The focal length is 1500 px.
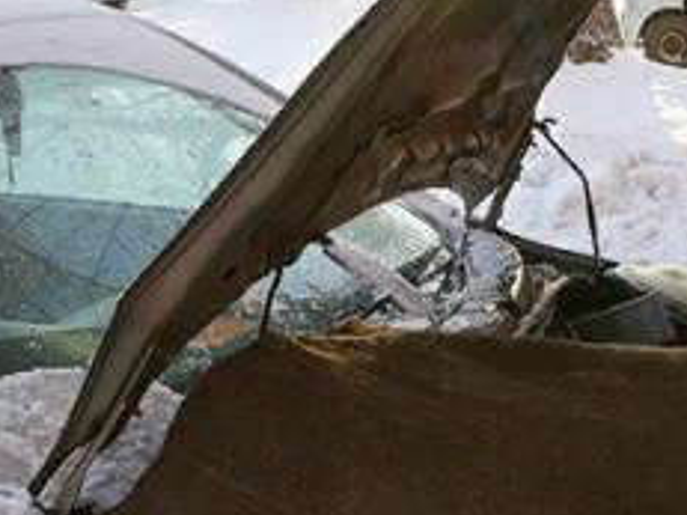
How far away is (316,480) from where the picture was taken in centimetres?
194

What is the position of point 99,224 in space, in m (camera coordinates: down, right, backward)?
(-0.06, -0.43, -2.72)

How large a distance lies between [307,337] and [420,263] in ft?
1.94

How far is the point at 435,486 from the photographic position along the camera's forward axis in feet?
6.23

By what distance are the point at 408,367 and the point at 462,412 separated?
0.16m

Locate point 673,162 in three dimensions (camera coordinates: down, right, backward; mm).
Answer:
(-522, 1812, -8116)

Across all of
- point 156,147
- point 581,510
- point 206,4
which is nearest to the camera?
point 581,510

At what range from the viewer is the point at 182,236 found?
181 centimetres

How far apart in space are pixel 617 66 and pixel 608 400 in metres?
9.53

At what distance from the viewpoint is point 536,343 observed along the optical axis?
7.45 ft

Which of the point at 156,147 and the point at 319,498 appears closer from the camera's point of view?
the point at 319,498

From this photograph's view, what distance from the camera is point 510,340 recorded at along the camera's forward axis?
7.49 ft

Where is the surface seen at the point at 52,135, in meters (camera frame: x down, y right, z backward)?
(-0.23, -0.54, -2.81)

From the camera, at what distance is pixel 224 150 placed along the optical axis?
2.96m

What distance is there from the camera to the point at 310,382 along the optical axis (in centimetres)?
213

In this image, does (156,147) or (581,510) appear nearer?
(581,510)

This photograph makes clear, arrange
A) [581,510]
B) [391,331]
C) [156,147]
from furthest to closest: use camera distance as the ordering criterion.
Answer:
1. [156,147]
2. [391,331]
3. [581,510]

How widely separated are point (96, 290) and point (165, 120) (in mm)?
591

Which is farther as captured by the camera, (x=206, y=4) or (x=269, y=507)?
(x=206, y=4)

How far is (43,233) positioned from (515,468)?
3.38 ft

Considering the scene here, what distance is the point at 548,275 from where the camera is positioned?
2.87m

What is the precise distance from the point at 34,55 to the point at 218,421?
1033mm

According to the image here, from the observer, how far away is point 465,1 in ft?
6.36
